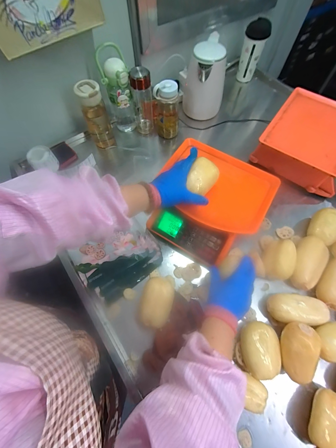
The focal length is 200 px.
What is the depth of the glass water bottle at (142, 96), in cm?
69.6
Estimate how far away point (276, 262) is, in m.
0.495
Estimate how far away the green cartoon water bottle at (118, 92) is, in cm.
67.7
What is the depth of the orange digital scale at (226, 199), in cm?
56.6
